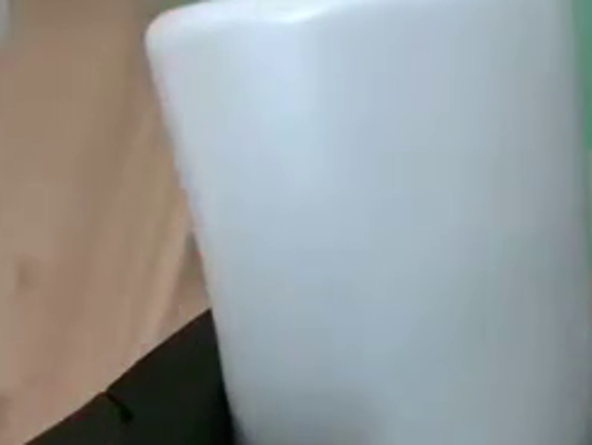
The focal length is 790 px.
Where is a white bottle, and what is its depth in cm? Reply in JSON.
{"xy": [373, 90], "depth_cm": 6.5}
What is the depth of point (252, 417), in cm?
7.8
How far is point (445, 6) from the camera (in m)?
0.064
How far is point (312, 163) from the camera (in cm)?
6.7
